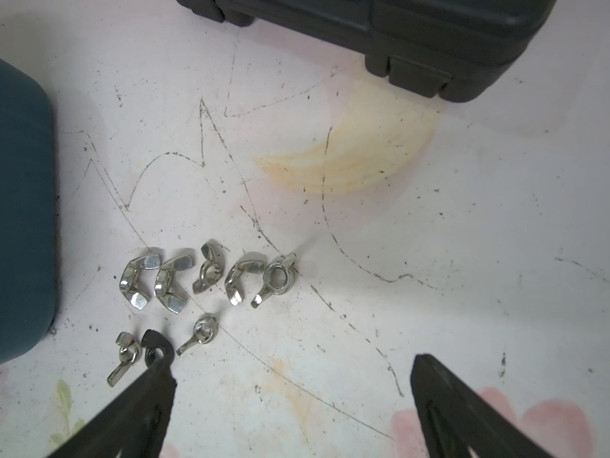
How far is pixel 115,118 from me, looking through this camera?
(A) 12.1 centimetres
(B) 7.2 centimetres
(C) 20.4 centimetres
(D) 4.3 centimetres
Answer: C
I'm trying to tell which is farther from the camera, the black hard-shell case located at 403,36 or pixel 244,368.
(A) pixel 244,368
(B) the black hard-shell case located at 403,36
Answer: A
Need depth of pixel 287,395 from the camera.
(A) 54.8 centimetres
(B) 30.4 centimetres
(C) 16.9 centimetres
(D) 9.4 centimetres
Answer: C
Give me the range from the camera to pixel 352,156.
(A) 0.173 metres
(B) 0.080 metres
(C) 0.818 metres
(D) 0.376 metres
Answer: A
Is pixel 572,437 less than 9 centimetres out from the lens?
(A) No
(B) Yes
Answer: A
